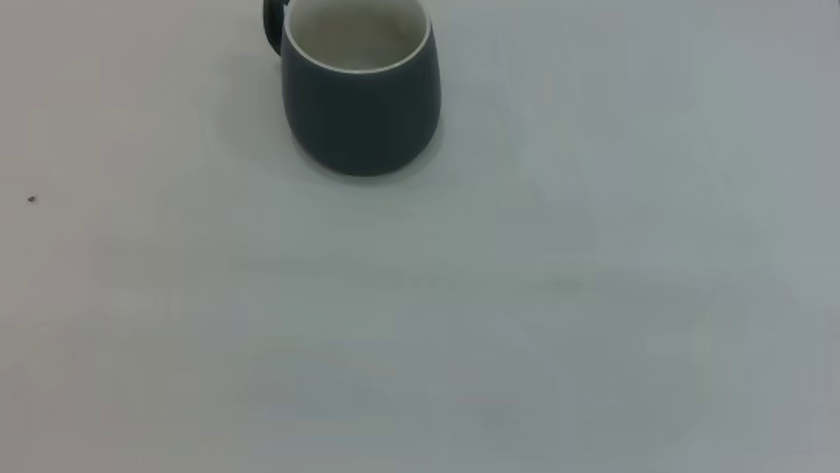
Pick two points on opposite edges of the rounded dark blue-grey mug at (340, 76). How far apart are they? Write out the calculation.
Real span ≈ 9.1 cm
Edges: (282, 86), (438, 60)
Span in pixels = √((438 − 282)² + (86 − 60)²) = 158 px
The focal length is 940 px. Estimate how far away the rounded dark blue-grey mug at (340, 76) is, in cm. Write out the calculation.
Depth = focal length × real span / span in pixels = 940 × 9.1 / 158 = 54.1 cm
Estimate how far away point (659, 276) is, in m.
0.55
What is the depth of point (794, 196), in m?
0.59
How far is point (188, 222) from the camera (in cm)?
54.9
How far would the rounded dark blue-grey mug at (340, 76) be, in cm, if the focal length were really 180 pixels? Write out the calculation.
Depth = focal length × real span / span in pixels = 180 × 9.1 / 158 = 10.4 cm
